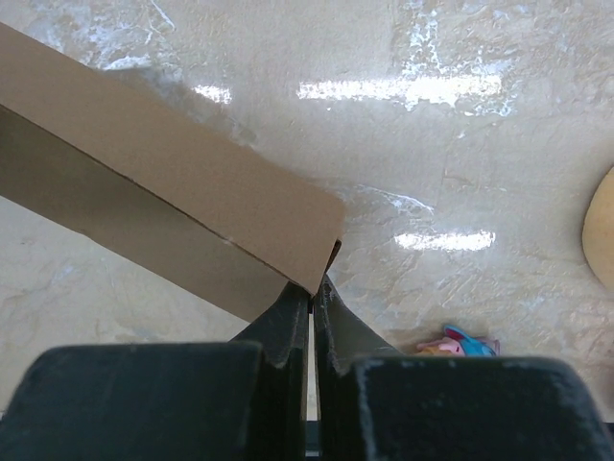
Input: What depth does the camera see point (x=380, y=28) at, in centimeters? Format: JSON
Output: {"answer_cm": 21.3}
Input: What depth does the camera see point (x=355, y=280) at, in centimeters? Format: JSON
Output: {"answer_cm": 25.1}
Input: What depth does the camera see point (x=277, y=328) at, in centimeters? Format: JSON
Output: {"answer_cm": 8.9}
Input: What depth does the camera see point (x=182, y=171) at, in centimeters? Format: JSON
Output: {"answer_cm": 12.9}
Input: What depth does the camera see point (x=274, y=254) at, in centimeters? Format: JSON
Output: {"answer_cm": 12.3}
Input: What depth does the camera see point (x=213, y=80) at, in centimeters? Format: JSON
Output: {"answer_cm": 22.5}
